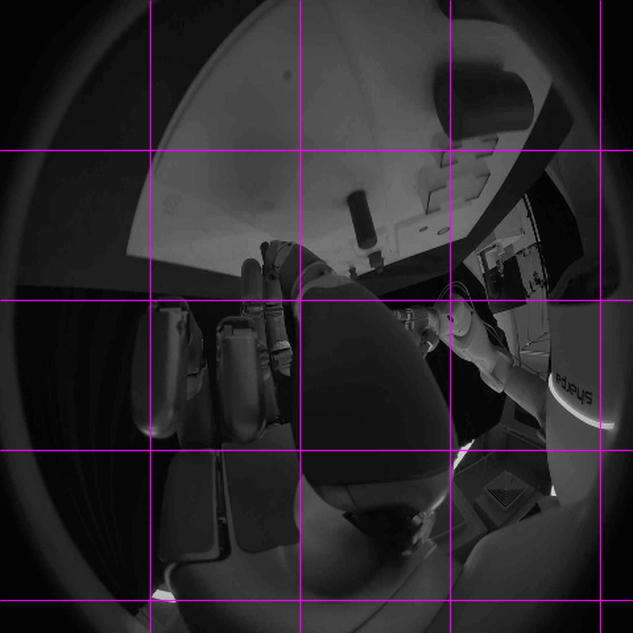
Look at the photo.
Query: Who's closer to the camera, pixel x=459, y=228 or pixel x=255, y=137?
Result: pixel x=255, y=137
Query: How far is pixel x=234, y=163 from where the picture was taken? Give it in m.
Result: 0.079
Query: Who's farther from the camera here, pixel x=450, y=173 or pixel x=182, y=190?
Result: pixel x=450, y=173
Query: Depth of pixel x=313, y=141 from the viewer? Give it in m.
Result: 0.080
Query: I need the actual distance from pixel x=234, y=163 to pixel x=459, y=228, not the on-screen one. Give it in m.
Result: 0.337
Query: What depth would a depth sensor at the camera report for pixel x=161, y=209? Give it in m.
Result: 0.096
